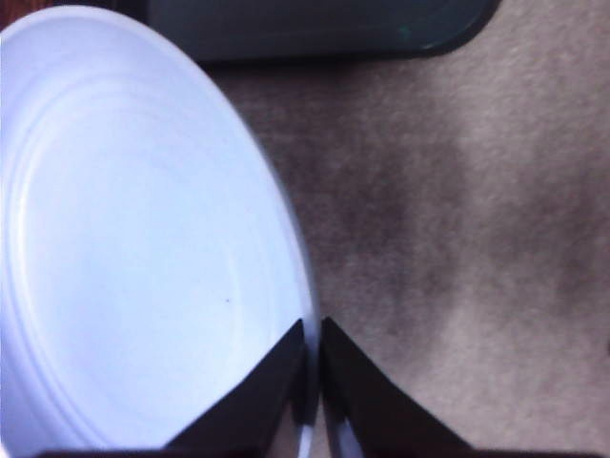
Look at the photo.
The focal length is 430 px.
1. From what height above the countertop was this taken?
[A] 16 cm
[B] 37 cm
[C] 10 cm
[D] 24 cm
A
